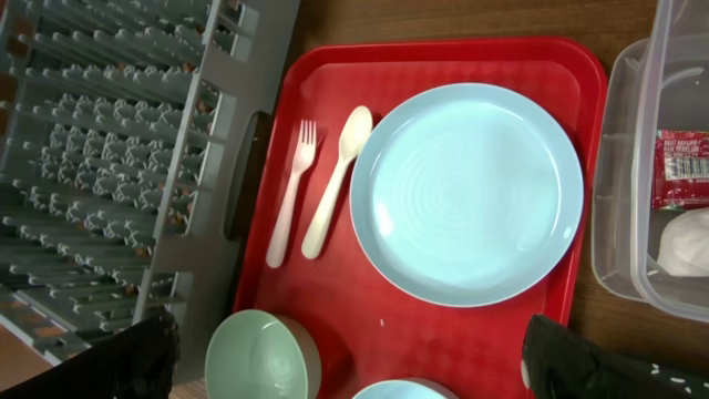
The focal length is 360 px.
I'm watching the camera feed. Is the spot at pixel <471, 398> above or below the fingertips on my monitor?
below
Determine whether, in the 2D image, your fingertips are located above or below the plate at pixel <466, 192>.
below
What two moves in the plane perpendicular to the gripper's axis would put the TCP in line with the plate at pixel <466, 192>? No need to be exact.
right 96 mm and down 49 mm
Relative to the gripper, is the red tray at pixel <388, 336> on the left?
no
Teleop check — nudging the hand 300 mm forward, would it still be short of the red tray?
no
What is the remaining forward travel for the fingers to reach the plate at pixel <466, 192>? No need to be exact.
205 mm
